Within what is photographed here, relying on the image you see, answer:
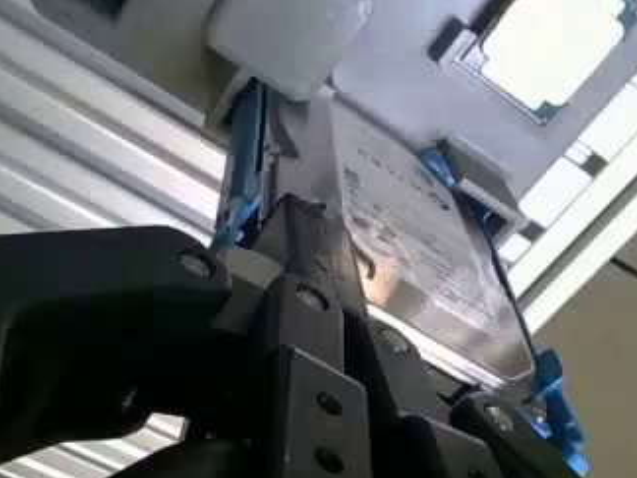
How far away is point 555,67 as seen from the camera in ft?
0.992

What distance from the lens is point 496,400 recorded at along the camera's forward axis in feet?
0.409

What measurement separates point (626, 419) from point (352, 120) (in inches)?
56.29

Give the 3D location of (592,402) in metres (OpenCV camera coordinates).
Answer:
(0.526, 0.314, 1.508)

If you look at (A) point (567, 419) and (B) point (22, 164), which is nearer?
(A) point (567, 419)

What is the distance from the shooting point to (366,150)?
0.282 m

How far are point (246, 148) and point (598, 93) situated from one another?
16.4cm

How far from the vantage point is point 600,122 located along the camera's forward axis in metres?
0.334

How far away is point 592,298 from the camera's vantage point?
54.33 inches

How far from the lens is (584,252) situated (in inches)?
14.42

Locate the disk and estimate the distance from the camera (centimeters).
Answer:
[417,252], 23.8 centimeters

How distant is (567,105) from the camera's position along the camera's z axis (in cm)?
32.0

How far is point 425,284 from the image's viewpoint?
0.225 metres

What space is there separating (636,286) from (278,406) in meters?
1.406

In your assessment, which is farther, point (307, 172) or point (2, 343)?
point (307, 172)

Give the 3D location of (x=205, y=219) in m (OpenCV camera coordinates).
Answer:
(-0.051, -0.009, 0.348)

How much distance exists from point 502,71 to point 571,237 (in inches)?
3.89

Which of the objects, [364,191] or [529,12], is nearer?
[364,191]
